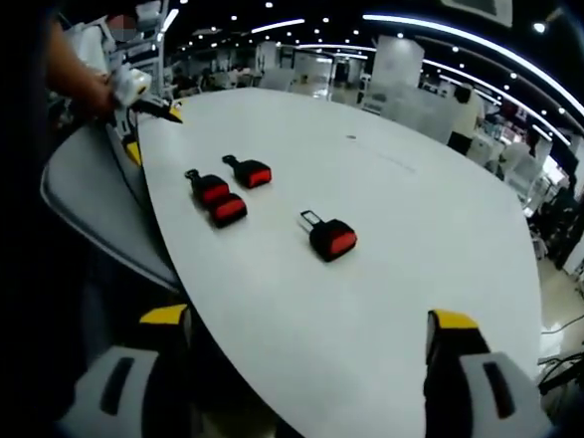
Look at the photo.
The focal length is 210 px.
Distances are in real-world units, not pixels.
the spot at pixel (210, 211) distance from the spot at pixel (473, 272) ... 0.440 metres.
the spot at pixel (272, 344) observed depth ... 0.180 metres.
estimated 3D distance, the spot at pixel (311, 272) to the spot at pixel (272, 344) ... 0.103 metres.
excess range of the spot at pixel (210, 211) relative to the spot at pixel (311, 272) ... 0.038 metres.
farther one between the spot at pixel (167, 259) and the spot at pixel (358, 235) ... The spot at pixel (358, 235).
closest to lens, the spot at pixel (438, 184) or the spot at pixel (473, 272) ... The spot at pixel (473, 272).
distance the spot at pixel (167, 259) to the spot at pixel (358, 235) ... 0.280 metres.
